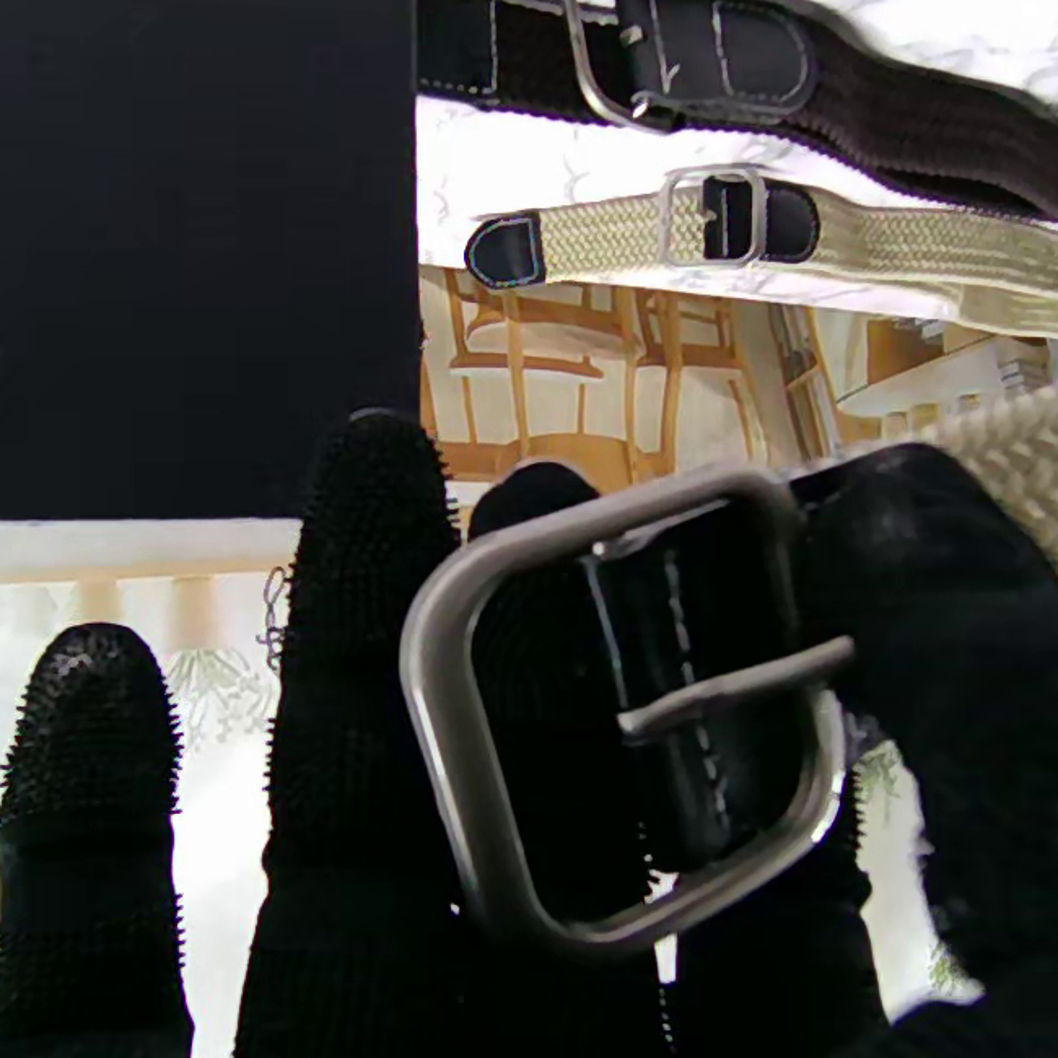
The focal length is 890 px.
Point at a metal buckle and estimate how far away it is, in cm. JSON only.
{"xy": [747, 174], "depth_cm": 37.0}
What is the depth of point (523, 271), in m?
0.430
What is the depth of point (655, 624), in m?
0.092
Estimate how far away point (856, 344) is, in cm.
108.1
